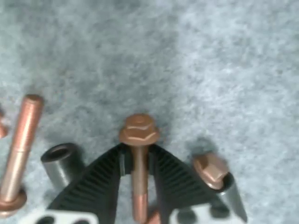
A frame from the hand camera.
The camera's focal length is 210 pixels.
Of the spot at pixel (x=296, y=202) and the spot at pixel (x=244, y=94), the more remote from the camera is the spot at pixel (x=296, y=202).
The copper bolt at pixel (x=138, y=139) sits 98 millimeters from the camera.
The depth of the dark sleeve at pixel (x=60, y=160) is 107 millimeters.
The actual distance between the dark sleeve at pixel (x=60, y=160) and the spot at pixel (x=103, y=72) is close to 50 millimeters.
